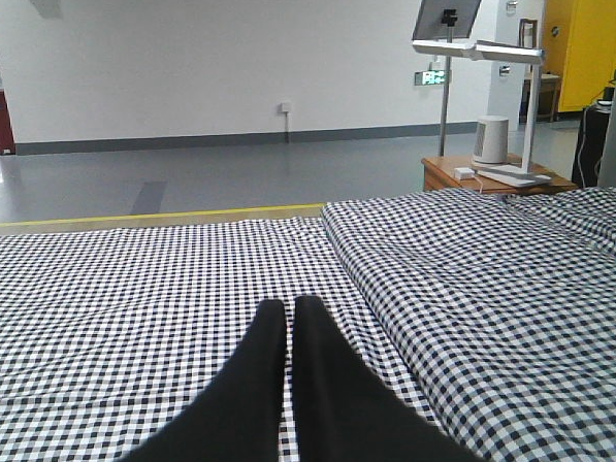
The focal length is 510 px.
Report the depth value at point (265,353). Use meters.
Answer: approximately 0.091 m
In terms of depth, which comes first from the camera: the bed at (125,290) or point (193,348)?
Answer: point (193,348)
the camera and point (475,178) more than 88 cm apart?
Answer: yes
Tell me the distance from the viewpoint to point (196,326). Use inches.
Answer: approximately 38.4 in
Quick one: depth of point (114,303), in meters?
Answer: approximately 1.054 m
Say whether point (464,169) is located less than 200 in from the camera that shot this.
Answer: yes
